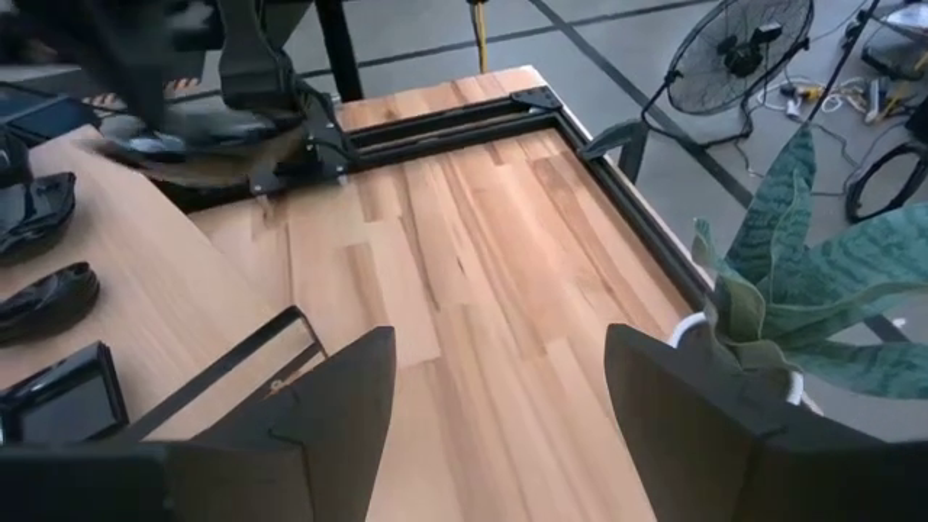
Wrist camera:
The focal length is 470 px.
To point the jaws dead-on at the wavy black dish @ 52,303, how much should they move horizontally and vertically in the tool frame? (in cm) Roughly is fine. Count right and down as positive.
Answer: (-28, 7)
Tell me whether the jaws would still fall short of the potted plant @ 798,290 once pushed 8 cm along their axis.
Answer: yes
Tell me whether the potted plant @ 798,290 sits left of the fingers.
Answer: no
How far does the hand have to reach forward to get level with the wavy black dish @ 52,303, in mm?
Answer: 178
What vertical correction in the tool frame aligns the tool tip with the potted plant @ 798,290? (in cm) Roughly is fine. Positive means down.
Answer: 6
